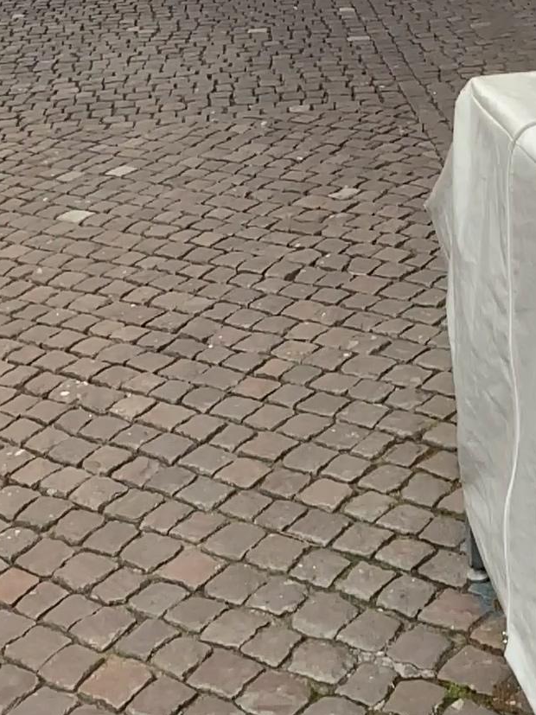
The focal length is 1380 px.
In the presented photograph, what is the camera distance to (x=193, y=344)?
3.50m

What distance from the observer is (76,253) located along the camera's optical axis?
4.18 metres

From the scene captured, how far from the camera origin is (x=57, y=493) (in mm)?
2903

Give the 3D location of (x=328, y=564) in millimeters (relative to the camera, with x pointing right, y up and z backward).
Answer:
(113, -382, -2547)

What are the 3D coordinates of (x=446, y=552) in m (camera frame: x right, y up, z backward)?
(0.33, -0.36, -2.54)

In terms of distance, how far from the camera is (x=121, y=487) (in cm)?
290

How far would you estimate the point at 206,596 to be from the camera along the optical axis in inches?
98.7

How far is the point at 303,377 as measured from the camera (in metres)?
3.28

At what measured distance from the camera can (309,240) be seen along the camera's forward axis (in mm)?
4085

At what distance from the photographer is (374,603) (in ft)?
7.95

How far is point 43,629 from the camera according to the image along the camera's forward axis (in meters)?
2.47
